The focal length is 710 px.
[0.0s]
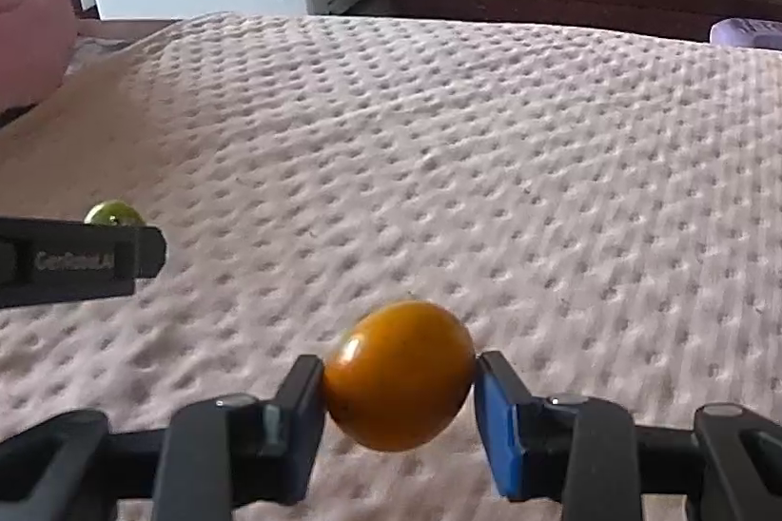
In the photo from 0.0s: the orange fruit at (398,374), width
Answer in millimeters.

About 33 mm across.

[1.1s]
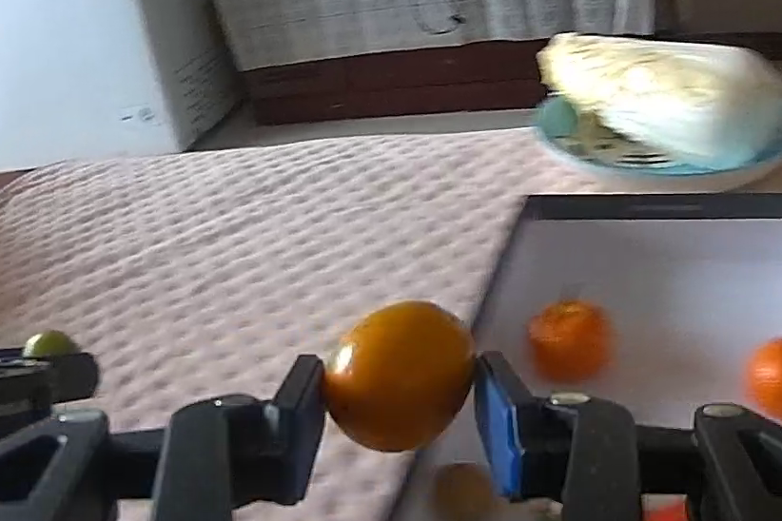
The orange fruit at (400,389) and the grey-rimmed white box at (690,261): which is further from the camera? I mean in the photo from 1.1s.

That would be the grey-rimmed white box.

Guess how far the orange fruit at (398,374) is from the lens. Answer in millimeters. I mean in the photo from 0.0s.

The camera is 134 mm from the orange fruit at (398,374).

